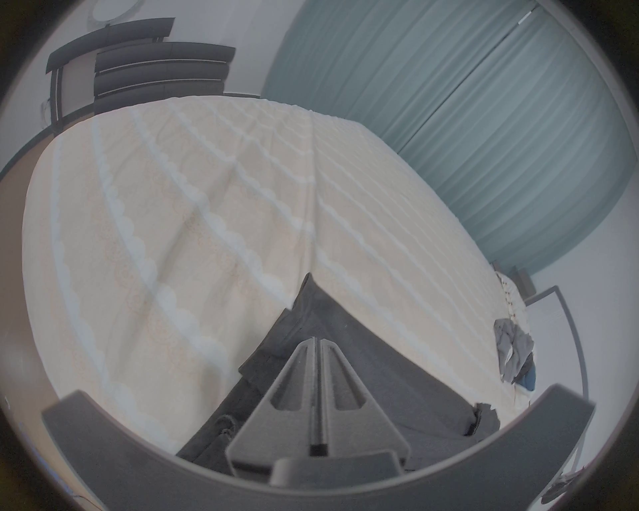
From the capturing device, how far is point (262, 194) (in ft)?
0.66

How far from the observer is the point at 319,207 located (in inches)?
9.60

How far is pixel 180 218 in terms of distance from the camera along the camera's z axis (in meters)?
0.14

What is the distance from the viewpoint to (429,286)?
0.957ft

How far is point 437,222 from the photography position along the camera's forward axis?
55.5cm

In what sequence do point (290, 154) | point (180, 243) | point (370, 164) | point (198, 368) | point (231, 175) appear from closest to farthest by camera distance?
1. point (198, 368)
2. point (180, 243)
3. point (231, 175)
4. point (290, 154)
5. point (370, 164)

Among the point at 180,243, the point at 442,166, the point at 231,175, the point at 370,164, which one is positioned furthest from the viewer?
the point at 442,166

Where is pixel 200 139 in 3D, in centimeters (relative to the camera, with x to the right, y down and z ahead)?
(-17.9, -17.6, 20.0)

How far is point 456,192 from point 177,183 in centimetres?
160.2

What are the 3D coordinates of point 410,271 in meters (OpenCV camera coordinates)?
(0.160, 0.029, 0.280)

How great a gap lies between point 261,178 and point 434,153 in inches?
55.89

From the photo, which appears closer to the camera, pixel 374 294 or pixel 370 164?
pixel 374 294

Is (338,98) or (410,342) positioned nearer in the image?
(410,342)

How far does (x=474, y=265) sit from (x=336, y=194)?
0.74 meters

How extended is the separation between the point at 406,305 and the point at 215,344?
23.9 cm

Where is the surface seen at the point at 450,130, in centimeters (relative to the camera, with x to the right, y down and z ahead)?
(94.8, -89.9, 87.6)

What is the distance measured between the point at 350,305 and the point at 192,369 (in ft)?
0.52

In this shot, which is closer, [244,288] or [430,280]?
[244,288]

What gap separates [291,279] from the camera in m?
0.17

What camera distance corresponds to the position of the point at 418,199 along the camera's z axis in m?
0.58

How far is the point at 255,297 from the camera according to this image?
142 millimetres

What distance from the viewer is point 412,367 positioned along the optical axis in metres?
0.17

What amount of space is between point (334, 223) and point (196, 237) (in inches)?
6.77
